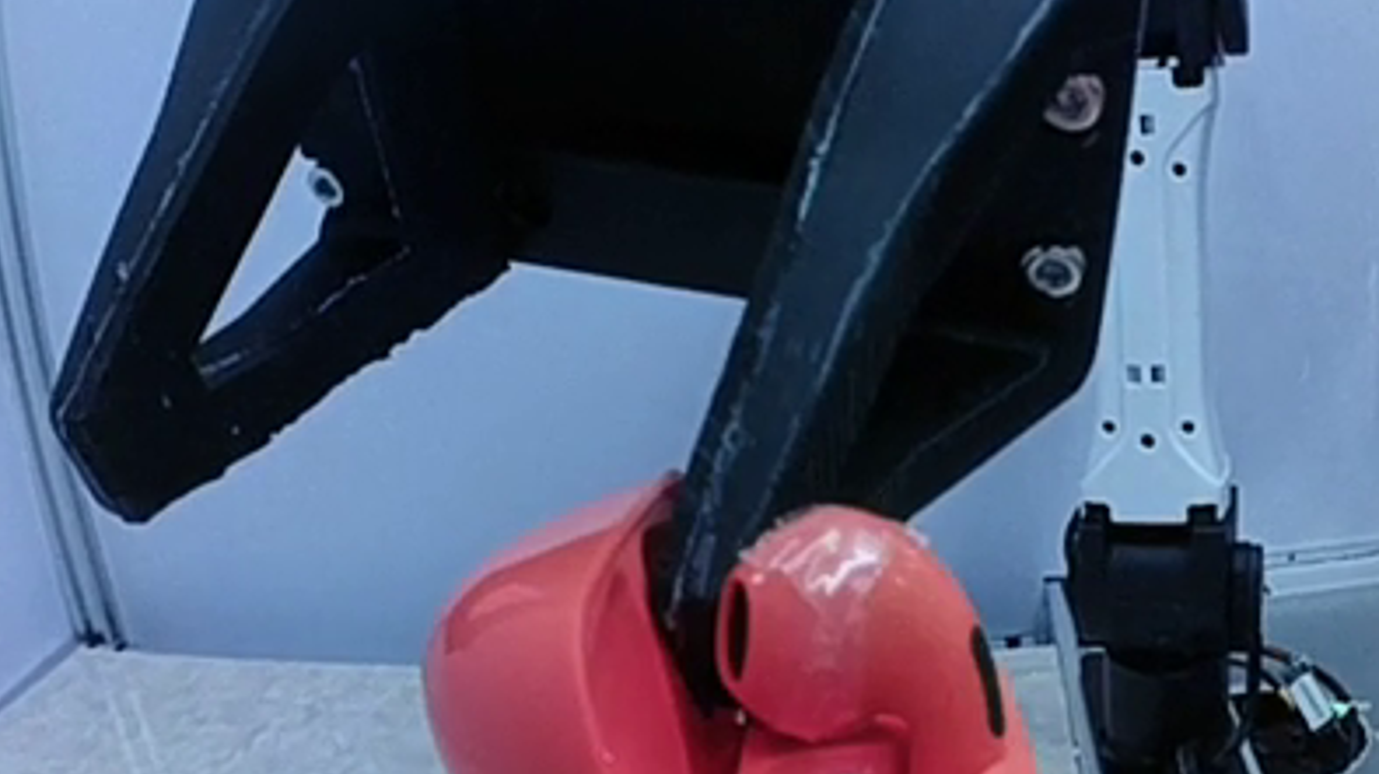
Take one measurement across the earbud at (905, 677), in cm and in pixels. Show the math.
Physical size ≈ 2.0 cm
Endpoints: (746, 561), (1003, 749)
Size in the image = √((1003 − 746)² + (749 − 561)²) = 318 px
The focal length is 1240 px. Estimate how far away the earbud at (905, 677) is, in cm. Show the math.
Distance from the camera = focal length × physical size ÷ size in the image = 1240 × 2.0 ÷ 318 = 7.8 cm
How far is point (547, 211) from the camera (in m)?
0.164
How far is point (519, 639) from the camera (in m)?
0.069
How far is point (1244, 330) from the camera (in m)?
0.759
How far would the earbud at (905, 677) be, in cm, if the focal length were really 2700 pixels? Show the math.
Distance from the camera = focal length × physical size ÷ size in the image = 2700 × 2.0 ÷ 318 = 17.0 cm
